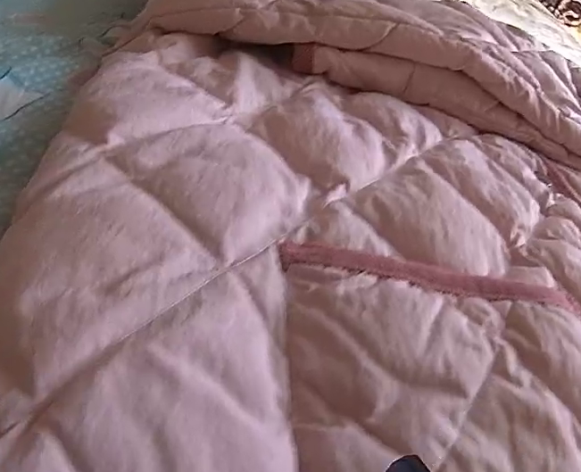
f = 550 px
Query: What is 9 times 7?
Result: 63
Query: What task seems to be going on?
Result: Handling or folding a padded garment
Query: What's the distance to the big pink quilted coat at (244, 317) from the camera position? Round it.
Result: I'd say 16 cm.
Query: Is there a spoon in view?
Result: No
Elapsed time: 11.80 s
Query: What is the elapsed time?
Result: 11.80 s
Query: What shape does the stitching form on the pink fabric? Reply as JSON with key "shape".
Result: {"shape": "diamond"}
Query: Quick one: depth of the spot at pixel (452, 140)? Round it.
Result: Estimated at 31 cm.
